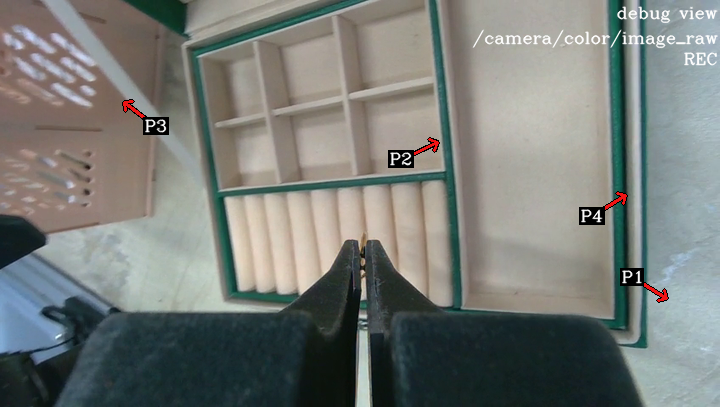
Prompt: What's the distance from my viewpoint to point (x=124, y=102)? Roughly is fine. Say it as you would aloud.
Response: Thirty centimetres

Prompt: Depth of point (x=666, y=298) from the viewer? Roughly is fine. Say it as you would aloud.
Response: Nineteen centimetres

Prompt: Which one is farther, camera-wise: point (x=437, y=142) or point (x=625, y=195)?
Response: Point (x=437, y=142)

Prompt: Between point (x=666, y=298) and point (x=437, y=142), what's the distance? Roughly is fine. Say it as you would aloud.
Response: Fourteen centimetres

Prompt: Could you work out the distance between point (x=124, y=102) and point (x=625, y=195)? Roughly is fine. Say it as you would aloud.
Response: Thirty-five centimetres

